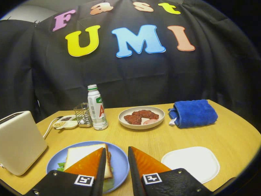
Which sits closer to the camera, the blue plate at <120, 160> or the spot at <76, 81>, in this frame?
The blue plate at <120, 160>
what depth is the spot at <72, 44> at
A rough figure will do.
Around 66 cm
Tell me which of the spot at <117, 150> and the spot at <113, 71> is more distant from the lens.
The spot at <113, 71>
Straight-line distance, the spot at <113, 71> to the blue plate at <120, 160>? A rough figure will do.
Around 63 cm
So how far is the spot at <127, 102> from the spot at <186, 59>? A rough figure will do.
Around 59 cm
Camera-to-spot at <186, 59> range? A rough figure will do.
Around 65 cm
